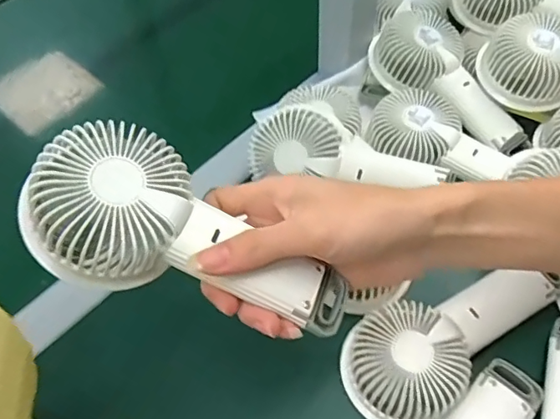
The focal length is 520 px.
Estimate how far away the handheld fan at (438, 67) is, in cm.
50.1
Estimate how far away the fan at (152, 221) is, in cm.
28.4
